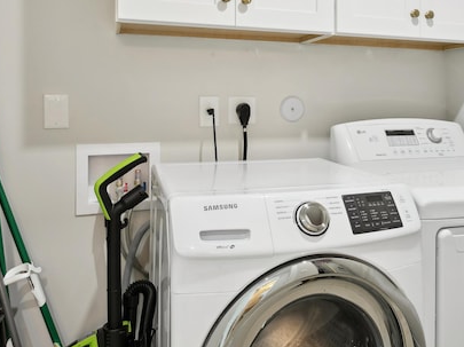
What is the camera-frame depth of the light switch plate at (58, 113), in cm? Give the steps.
Edge pixels: (56, 94), (56, 129)
True size across the line of sight ≈ 12.2 cm
Size in pixels = 129 - 94 = 35 px
Focal length ≈ 450 px
Distance = focal length · true size / size in pixels = 450 · 12.2 / 35 = 156.9 cm
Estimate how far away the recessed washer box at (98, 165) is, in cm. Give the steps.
Edge pixels: (74, 160), (160, 160)
True size across the line of sight ≈ 31.0 cm
Size in pixels = 160 - 74 = 86 px
Distance = focal length · true size / size in pixels = 450 · 31.0 / 86 = 162.2 cm
